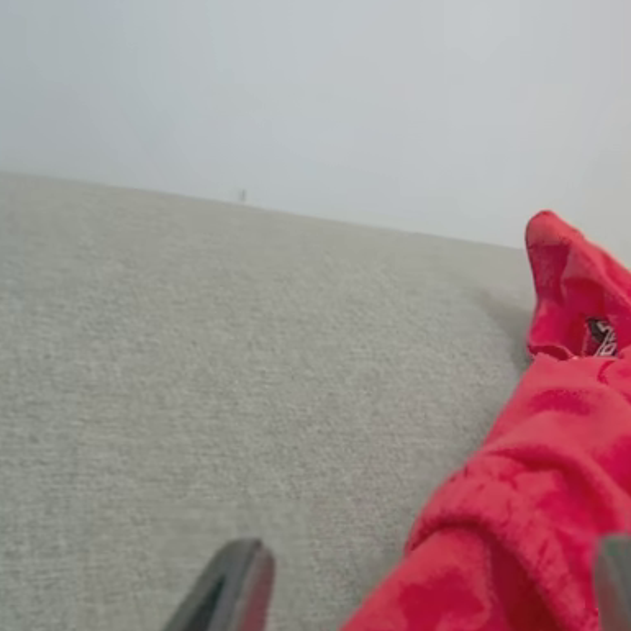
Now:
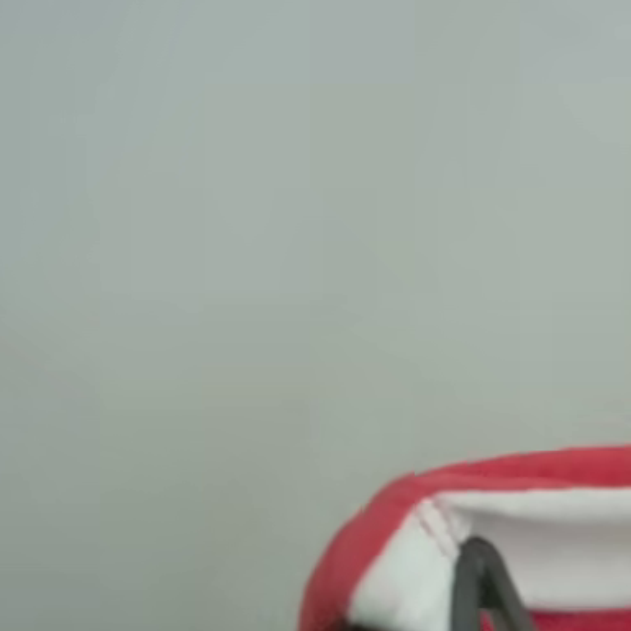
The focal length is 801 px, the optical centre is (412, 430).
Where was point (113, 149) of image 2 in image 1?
out of view
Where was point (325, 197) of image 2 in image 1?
out of view
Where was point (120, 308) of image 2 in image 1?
out of view
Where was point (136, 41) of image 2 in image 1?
out of view
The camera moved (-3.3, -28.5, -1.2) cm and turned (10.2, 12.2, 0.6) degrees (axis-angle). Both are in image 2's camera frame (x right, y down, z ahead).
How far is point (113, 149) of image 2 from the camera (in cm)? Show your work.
Match in image 1: out of view, so can't triangulate
Depth by eye: about 37.3 cm
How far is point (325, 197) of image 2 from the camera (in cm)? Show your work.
Match in image 1: out of view, so can't triangulate
Depth by eye: about 44.5 cm
